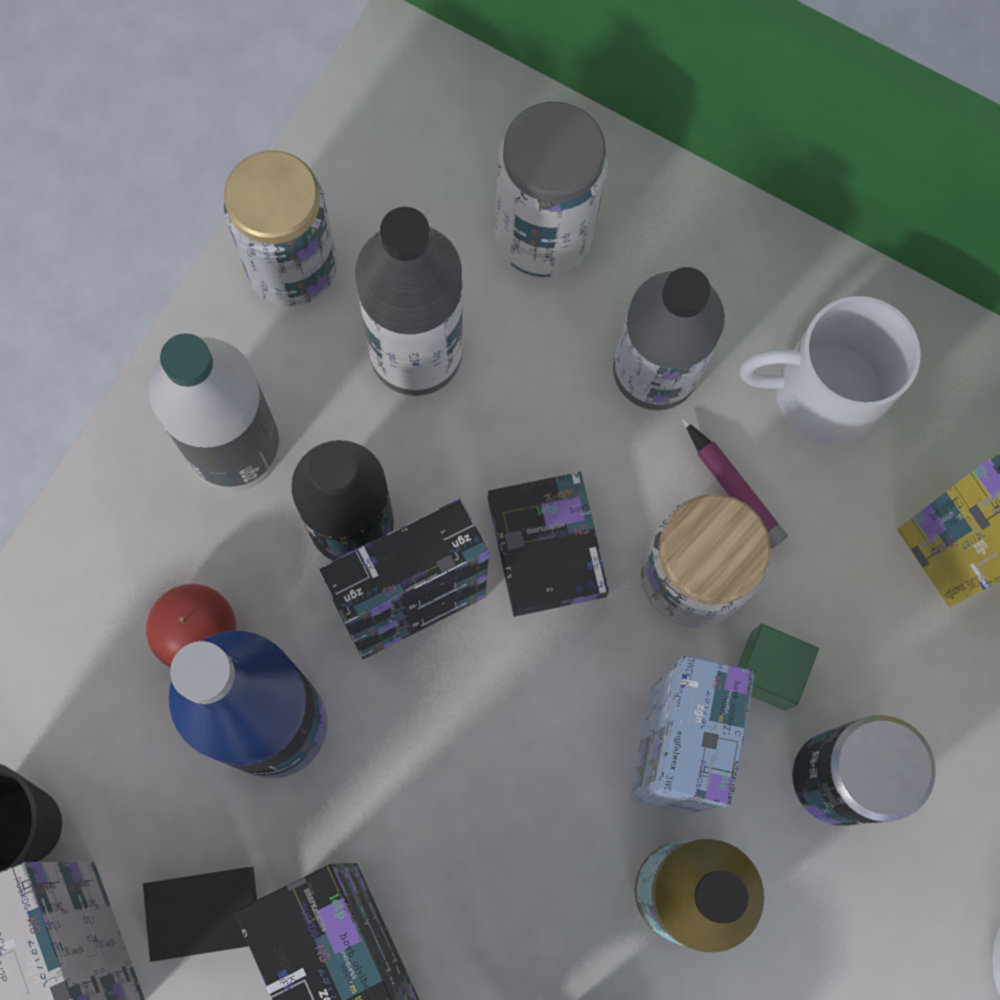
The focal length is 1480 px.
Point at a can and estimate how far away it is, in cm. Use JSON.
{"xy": [864, 772], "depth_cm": 92.7}
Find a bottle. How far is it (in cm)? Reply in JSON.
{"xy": [215, 412], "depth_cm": 93.6}
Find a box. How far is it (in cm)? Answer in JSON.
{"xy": [409, 578], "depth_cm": 90.5}
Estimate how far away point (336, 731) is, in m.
1.046
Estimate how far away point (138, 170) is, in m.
2.108
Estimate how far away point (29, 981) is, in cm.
84.0
